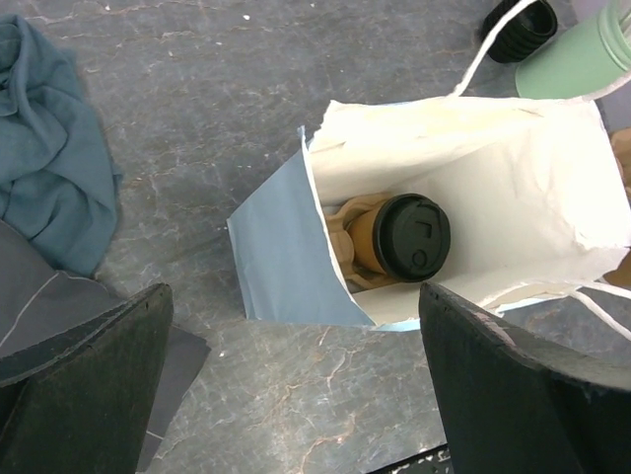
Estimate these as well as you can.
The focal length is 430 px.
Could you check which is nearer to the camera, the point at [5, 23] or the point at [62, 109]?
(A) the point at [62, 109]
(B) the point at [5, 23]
B
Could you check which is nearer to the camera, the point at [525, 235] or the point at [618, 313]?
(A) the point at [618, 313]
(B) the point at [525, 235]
B
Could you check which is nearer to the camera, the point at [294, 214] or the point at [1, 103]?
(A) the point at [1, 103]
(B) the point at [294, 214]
B
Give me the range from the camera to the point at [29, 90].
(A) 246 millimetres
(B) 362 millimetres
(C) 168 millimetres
B
